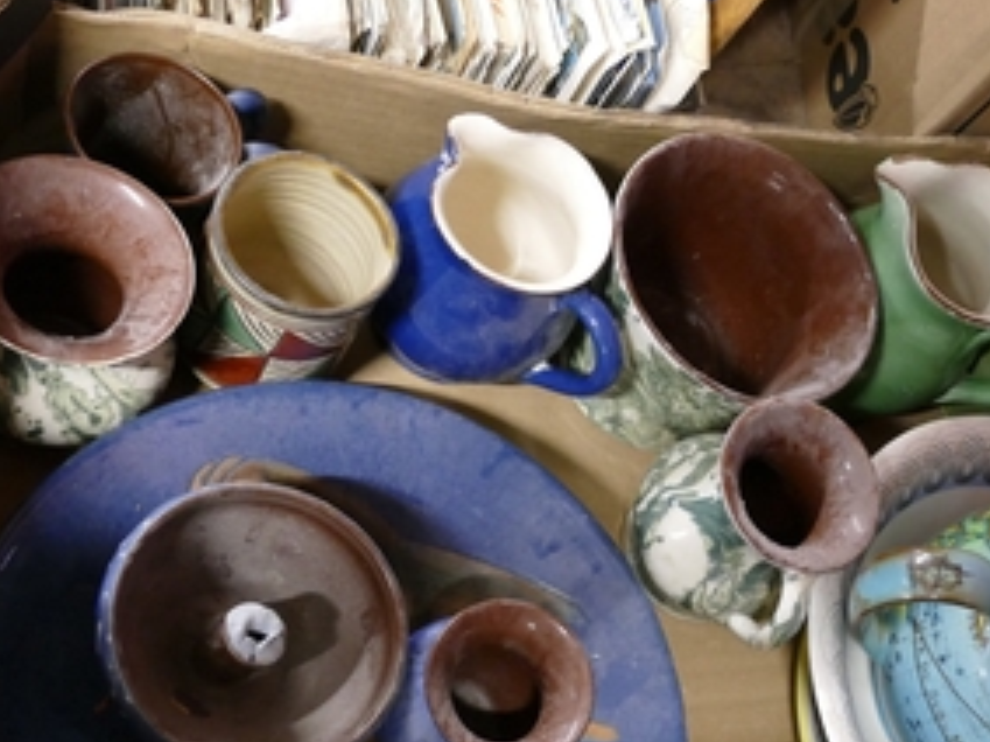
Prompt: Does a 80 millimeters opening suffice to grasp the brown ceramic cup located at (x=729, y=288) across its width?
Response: no

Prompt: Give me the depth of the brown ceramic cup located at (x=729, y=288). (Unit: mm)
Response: 1121 millimeters

